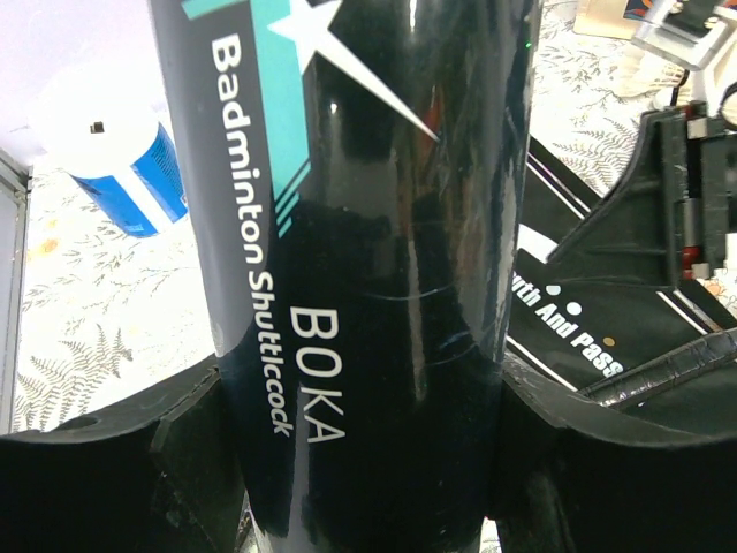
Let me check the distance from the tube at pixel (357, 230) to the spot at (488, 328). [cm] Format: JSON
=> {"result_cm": 3.2}
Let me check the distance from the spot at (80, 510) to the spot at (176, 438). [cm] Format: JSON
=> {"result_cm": 2.1}
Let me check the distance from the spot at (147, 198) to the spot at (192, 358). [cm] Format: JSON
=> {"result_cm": 18.3}
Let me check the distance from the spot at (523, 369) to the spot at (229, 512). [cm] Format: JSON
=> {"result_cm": 7.7}
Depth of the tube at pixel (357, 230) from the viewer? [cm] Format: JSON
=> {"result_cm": 6.5}
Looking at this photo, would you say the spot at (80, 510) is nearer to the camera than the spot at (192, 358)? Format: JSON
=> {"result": true}
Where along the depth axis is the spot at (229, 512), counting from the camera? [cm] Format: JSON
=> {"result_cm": 10.5}
